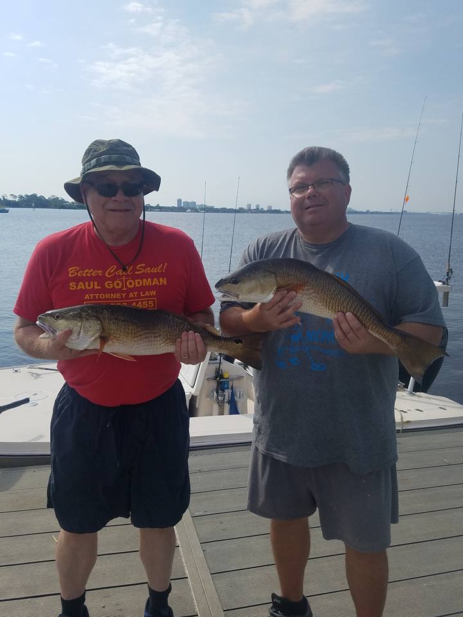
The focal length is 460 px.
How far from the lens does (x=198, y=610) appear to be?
8.98 feet

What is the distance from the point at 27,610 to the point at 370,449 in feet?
7.28

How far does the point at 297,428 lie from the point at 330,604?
4.04ft

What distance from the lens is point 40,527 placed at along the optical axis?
3475 mm

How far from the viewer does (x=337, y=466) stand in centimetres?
241

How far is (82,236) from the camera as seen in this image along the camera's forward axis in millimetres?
2570

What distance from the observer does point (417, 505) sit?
3816 millimetres

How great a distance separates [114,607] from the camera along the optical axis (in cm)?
275

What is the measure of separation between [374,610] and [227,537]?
4.32 ft

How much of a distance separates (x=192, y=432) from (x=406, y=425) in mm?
2389

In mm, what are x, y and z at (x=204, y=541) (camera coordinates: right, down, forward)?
(-200, 1710, 3354)

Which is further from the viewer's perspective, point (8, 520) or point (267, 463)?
point (8, 520)

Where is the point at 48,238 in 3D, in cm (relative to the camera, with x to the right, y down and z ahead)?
(-102, -39, 254)

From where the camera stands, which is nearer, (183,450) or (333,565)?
(183,450)

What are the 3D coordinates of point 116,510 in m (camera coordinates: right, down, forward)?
(-0.64, 1.13, 2.55)

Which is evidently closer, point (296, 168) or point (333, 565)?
point (296, 168)

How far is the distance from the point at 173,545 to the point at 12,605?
1.06m

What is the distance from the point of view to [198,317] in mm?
2809

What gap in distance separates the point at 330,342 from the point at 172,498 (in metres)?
1.23

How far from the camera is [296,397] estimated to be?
247 centimetres

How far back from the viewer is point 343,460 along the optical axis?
2375mm
